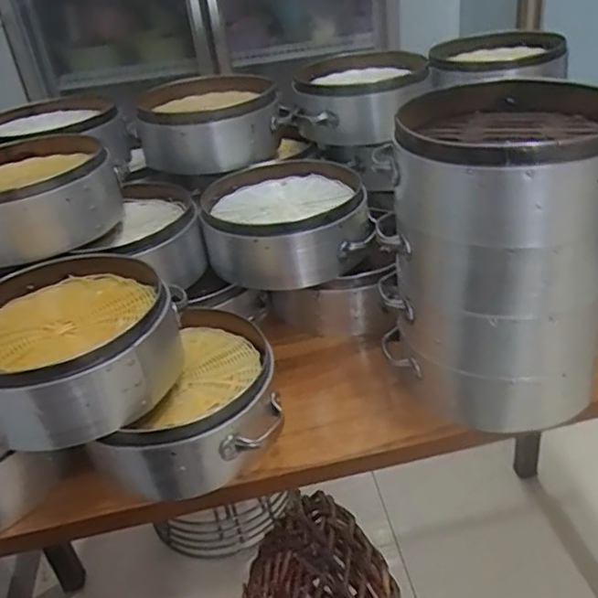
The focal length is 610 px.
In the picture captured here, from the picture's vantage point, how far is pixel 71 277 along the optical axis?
1.950ft

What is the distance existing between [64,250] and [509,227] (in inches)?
16.67

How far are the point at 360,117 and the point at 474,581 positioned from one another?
3.010ft

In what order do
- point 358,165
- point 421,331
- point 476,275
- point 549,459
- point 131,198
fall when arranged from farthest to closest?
point 549,459
point 358,165
point 131,198
point 421,331
point 476,275

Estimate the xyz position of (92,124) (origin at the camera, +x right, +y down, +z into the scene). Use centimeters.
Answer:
(-26.1, -22.1, 77.5)

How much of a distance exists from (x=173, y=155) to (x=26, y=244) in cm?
24.9

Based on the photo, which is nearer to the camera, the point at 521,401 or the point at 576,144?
the point at 576,144

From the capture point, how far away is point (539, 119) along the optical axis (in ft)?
1.825

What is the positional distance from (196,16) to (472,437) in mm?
1735

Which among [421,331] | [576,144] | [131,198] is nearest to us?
[576,144]

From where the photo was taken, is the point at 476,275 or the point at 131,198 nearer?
the point at 476,275

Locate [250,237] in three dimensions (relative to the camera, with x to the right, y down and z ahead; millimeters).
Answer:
(-49, -63, 628)

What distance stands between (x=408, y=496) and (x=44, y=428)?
1.015m

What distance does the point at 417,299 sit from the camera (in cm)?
55.9

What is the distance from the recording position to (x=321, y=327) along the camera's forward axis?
2.298 ft

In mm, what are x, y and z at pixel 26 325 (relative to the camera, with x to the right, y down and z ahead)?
(-239, 23, 538)

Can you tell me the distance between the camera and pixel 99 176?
621mm

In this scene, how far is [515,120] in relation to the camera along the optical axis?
22.49 inches

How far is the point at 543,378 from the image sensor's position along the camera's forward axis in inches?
20.91

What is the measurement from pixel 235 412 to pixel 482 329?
224 millimetres

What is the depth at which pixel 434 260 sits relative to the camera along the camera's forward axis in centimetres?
52.9

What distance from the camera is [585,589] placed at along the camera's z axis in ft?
3.747

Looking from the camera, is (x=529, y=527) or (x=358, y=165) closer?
(x=358, y=165)
